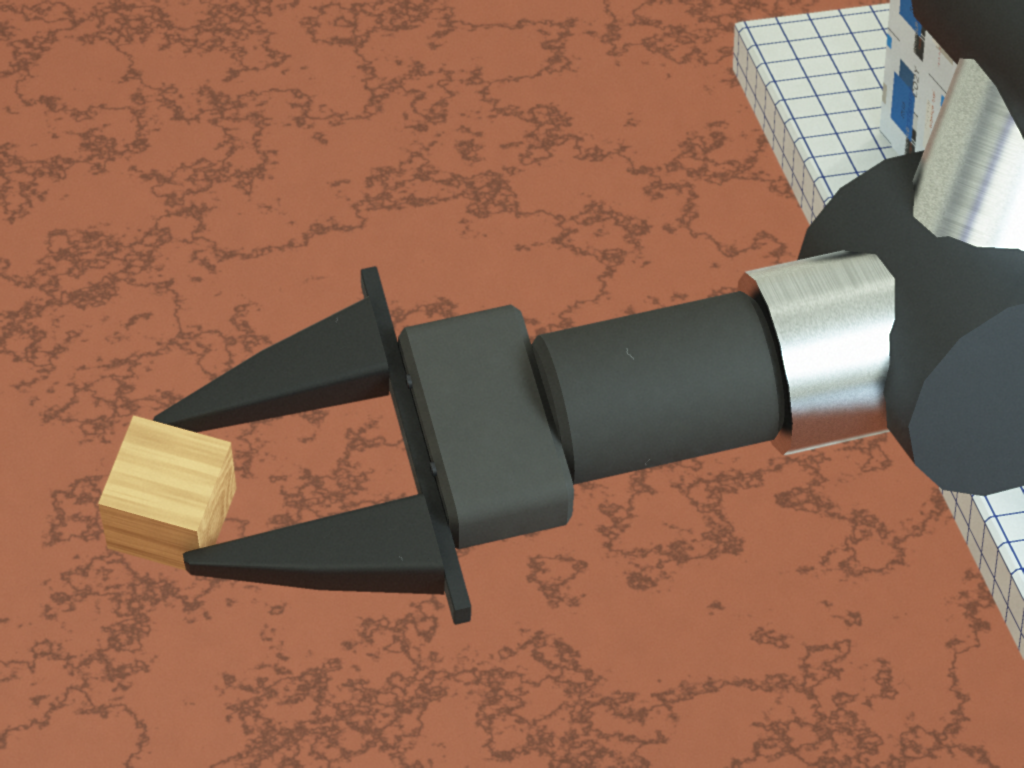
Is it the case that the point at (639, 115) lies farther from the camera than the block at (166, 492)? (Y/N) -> Y
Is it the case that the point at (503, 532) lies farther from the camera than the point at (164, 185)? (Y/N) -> N
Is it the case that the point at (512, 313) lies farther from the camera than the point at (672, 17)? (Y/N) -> N
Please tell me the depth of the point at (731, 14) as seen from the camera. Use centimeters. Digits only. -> 315
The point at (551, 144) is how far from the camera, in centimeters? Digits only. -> 298
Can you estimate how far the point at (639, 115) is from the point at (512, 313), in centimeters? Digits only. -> 192
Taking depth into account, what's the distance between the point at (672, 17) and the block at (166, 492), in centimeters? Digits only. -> 213
